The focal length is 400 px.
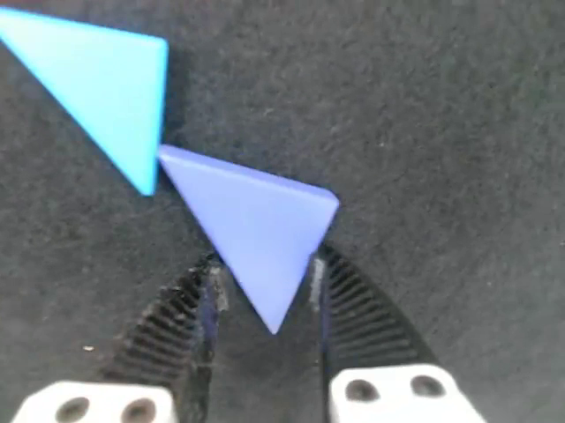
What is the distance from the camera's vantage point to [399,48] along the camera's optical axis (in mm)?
99

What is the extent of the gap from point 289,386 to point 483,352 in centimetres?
7.9

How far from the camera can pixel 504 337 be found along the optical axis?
15.8 cm

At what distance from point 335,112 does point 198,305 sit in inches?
2.35

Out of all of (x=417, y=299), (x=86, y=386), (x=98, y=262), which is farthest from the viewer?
(x=417, y=299)

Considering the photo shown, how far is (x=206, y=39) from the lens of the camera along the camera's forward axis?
8.9cm

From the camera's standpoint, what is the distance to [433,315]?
5.65 inches

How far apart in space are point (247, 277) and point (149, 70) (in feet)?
0.190

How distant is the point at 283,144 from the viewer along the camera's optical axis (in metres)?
0.104

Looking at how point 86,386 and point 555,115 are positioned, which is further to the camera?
point 555,115

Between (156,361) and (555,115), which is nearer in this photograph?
(156,361)

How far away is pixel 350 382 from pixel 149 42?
0.254ft

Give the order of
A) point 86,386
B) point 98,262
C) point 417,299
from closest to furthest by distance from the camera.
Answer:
point 86,386 < point 98,262 < point 417,299

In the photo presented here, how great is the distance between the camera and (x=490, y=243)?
0.135 metres

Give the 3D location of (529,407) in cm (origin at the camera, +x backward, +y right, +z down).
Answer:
(-18.5, 11.7, 9.4)

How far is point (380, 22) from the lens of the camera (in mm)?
96

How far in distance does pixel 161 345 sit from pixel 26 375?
60 mm

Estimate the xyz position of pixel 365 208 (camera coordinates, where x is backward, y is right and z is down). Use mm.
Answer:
(-118, 26, 1)

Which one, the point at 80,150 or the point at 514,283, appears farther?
the point at 514,283

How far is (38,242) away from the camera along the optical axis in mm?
101

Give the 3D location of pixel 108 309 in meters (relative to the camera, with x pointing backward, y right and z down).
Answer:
(-0.114, -0.048, 0.030)

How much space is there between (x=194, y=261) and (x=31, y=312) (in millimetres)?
46

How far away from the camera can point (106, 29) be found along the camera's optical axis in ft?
0.277
